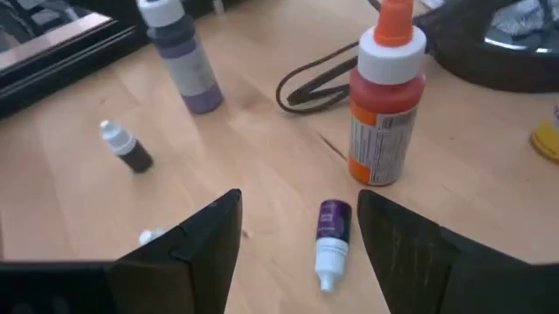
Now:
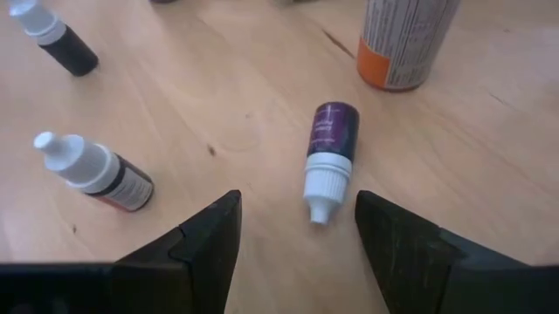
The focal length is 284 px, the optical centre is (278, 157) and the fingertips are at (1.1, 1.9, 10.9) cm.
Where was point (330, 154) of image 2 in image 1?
[332, 239]
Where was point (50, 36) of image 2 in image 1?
[125, 149]
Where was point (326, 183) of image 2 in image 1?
[331, 260]
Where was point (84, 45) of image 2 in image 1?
[145, 151]
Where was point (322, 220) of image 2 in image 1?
[329, 288]
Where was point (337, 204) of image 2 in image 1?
[339, 276]
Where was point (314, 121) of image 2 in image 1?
[320, 213]
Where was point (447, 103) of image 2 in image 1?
[414, 194]
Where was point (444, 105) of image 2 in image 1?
[411, 195]
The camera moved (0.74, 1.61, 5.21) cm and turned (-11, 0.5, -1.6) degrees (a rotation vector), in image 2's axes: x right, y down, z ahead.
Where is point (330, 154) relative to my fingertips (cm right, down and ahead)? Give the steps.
Same point in image 1: (332, 239)
Lens distortion: small
Without the rotation = (332, 239) rotated by (11, -0.5, 1.6) degrees = (326, 184)
Parallax in y = 184 − 154 = 30 px
Pixels from centre = 184 − 157 = 27 px
Depth = (focal length × move down − pixels from centre × move ahead) / parallax = (284 × 1.61 − 27 × 5.21) / 30 = (457.24 − 140.67) / 30 = 316.57 / 30 = 10.6 cm
Right of the camera = (x − centre x) × depth / focal length = (330 − 278) × 10.6 / 284 = 1.9 cm
Down from the camera = (y − centre y) × depth / focal length = (154 − 157) × 10.6 / 284 = -0.1 cm
Offset = (right, down, depth) − fingertips = (1.9, -0.1, 10.6) − (1.1, 1.9, 10.9) = (0.8, -2.0, -0.3) cm
Would the fingertips close on that exact spot? no
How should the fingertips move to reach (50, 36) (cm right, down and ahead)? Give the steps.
Same point in image 1: (125, 149)
Lens distortion: small
Without the rotation = (125, 149) rotated by (11, -0.5, 1.6) degrees = (119, 89)
Parallax in x = 119 − 50 = 69 px
Pixels from centre = 119 − 278 = -159 px
Depth = (focal length × move right − pixels from centre × move ahead) / parallax = (284 × 0.74 − (-159) × 5.21) / 69 = (210.16 − (-828.39)) / 69 = 1038.55 / 69 = 15.1 cm
Right of the camera ≈ -12.3 cm
Down from the camera ≈ -6.5 cm
Offset = (right, down, depth) − fingertips = (-12.3, -6.5, 15.1) − (1.1, 1.9, 10.9) = (-13.4, -8.4, 4.2) cm
Would the fingertips close on that exact spot? no
